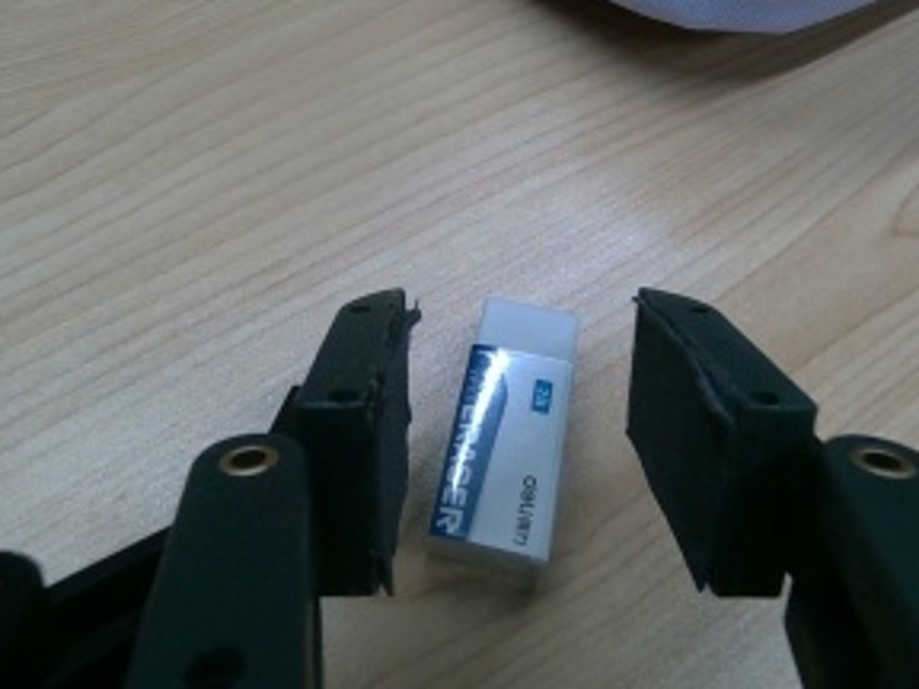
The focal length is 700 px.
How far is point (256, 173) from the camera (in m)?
0.149
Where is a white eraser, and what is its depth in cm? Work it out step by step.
Position in the image: (508, 432)
Edges: (486, 561), (529, 303)
Size in pixels = √((529 - 486)² + (561 - 303)²) = 262 px
Physical size ≈ 4.3 cm
Distance from the camera = focal length × physical size / size in pixels = 700 × 4.3 / 262 = 11.5 cm
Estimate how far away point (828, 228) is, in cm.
14.7
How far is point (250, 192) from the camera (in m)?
0.146
